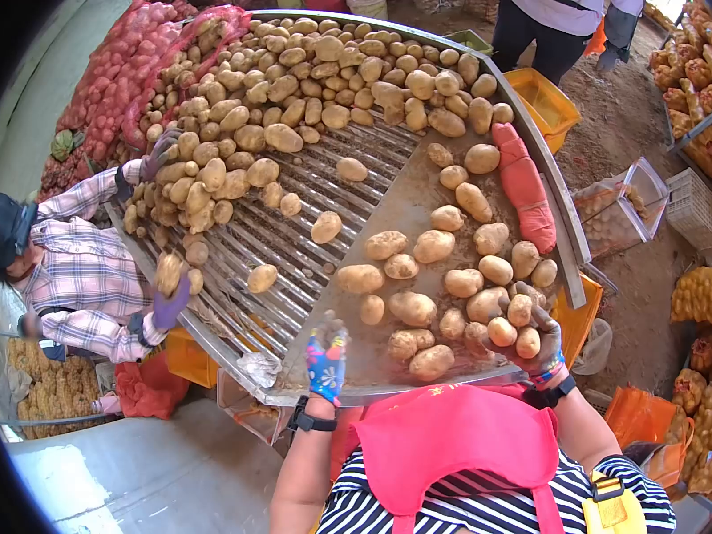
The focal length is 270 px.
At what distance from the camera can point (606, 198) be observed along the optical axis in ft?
2.184

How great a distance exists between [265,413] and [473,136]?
1190 mm

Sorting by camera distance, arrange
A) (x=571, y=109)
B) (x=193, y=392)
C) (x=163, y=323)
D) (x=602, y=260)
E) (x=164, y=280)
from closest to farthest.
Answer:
(x=164, y=280) < (x=163, y=323) < (x=571, y=109) < (x=602, y=260) < (x=193, y=392)

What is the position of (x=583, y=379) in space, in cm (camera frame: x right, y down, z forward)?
(121.8, 62.6, 100.5)

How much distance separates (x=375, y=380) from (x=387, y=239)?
0.291m

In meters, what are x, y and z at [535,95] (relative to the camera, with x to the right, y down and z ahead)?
(0.656, -0.657, 0.713)

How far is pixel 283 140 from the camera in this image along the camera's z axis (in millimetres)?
583

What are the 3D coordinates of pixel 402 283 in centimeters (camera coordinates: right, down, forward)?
(9.3, 3.2, 54.0)

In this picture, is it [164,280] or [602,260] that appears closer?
[164,280]

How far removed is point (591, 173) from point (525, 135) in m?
1.242

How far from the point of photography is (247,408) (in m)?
0.937

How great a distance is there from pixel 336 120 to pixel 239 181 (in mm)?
274

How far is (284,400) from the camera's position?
516 millimetres

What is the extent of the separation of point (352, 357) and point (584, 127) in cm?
195.8

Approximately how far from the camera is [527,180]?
0.446 meters

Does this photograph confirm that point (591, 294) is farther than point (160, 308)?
Yes

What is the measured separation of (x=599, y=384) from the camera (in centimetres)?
97.9

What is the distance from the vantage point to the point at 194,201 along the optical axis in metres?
0.556

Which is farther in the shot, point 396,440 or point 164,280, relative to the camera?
point 164,280

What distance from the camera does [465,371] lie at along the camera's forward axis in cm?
49.7

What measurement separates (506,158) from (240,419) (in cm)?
114.0

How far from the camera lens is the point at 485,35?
1.501 m

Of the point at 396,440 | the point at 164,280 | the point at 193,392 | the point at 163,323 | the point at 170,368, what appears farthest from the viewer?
the point at 193,392
